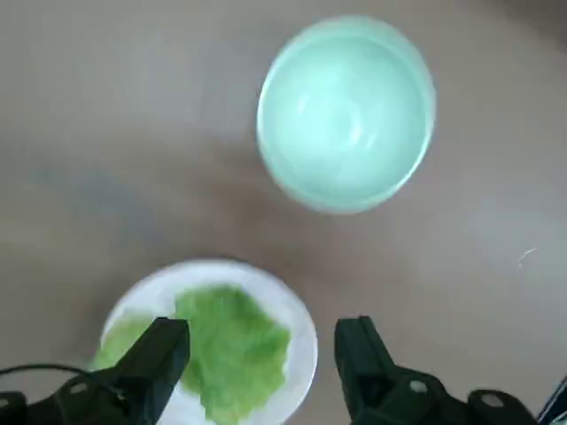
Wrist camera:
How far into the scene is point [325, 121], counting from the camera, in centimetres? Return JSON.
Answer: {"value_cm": 27.2}
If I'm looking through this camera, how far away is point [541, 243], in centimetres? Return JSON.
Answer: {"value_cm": 33.0}
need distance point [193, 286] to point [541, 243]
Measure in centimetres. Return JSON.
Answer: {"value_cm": 33.1}
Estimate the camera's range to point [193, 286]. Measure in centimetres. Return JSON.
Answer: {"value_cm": 29.1}
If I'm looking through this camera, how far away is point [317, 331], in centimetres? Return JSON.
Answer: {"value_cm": 32.2}
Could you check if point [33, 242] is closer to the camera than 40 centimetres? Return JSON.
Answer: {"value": true}
